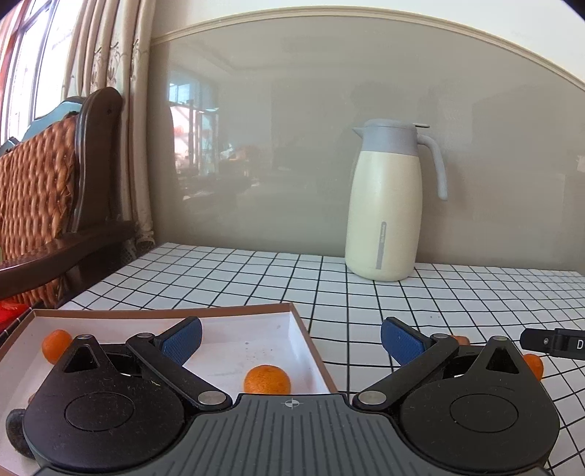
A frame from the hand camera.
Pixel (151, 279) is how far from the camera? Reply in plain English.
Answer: The z-distance from the camera to pixel (151, 279) is 42.8 cm.
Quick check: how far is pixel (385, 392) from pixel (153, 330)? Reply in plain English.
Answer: Measured in 3D, the distance from pixel (385, 392) to pixel (153, 330) is 26.5 cm.
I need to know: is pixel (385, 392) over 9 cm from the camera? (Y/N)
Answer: N
